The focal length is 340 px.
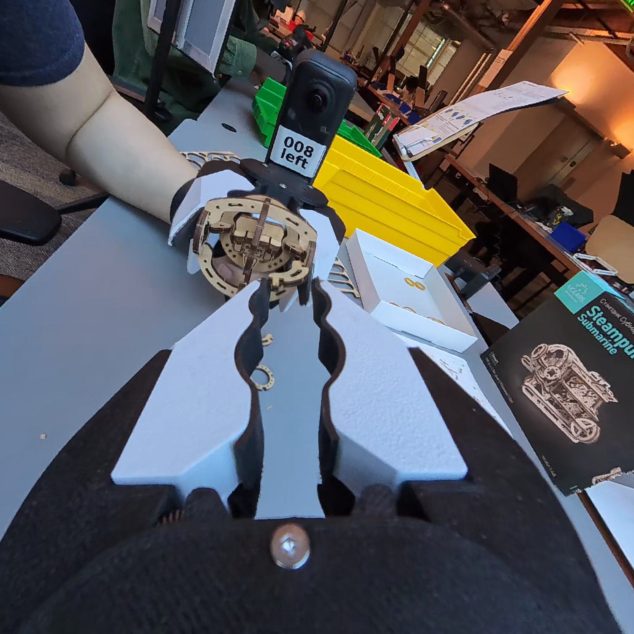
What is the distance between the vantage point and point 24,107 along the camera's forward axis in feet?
0.947

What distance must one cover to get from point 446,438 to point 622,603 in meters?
0.418

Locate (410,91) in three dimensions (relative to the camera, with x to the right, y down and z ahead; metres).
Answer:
(1.272, -3.140, 4.751)

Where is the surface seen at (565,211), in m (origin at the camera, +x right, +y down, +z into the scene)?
(1.791, -0.768, 2.579)

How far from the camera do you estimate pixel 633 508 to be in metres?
0.439

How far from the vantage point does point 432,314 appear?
1.817 ft

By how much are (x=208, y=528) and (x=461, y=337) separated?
18.92 inches

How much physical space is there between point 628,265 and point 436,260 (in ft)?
5.846

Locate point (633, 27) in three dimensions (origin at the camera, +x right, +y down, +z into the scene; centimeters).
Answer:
(403.5, -372.4, 455.6)

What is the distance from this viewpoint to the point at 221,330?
0.328ft

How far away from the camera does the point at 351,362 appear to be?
0.299 ft

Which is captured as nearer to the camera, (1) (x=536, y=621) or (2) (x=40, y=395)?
(1) (x=536, y=621)

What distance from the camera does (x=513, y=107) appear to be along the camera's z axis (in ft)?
3.364

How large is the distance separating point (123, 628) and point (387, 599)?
34mm

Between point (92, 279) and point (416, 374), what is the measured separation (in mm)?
285

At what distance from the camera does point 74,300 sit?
0.822ft

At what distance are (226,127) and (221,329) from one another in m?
0.757

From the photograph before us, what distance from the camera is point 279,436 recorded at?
0.261 m

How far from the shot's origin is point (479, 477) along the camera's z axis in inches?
2.59
